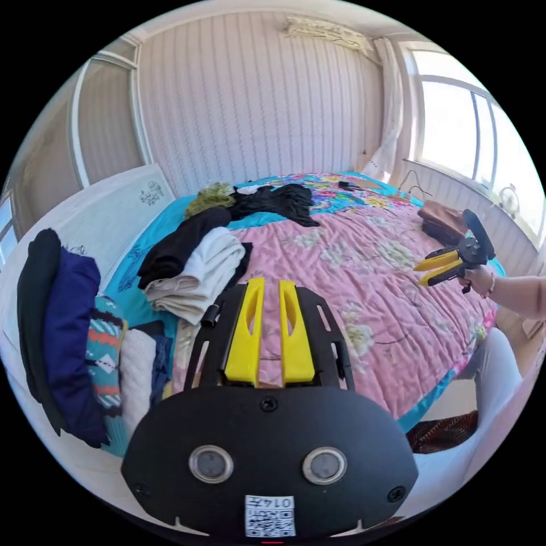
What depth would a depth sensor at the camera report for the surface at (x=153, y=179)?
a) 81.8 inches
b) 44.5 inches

b) 44.5 inches

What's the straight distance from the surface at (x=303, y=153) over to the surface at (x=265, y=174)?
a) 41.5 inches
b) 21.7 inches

b) 21.7 inches

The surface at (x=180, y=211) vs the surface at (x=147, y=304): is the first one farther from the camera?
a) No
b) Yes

b) Yes

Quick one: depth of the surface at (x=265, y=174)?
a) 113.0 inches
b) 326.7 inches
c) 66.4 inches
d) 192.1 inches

c) 66.4 inches

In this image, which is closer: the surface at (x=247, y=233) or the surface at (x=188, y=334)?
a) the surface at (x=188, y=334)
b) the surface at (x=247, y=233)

a) the surface at (x=188, y=334)

